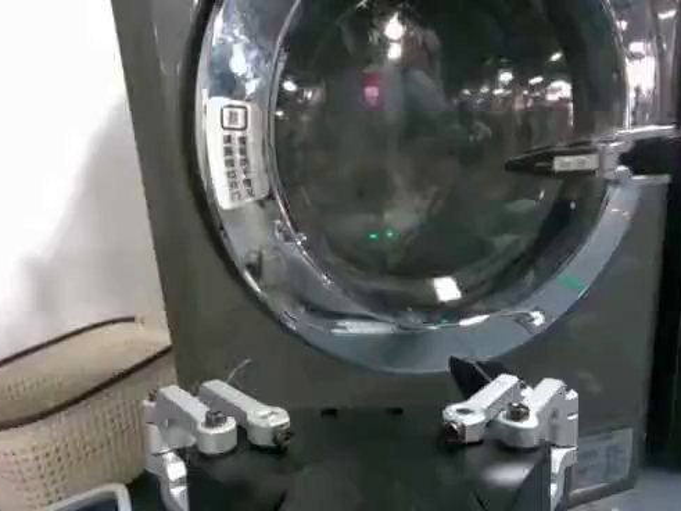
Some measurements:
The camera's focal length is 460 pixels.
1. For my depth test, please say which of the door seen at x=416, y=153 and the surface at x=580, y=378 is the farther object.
The surface at x=580, y=378
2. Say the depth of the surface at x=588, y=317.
64.5 centimetres
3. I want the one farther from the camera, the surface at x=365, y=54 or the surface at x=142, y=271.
The surface at x=142, y=271
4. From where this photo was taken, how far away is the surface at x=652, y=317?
66.9 centimetres
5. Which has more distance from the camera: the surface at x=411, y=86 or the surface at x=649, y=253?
The surface at x=649, y=253
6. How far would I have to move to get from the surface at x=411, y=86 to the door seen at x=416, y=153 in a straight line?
7.7 centimetres
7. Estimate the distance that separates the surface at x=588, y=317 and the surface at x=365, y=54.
46.7 centimetres
